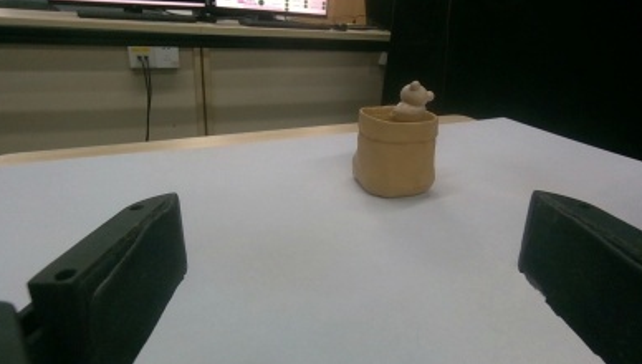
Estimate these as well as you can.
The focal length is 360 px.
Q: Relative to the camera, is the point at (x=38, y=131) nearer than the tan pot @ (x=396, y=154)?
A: No
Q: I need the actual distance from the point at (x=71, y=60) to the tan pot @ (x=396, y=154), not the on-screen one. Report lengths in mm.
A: 1309
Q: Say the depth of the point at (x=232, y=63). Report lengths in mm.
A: 1464
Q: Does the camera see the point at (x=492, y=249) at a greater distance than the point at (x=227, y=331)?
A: Yes
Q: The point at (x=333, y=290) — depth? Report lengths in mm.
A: 235
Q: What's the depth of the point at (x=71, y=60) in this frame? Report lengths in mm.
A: 1193
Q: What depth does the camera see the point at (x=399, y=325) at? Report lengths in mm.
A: 213
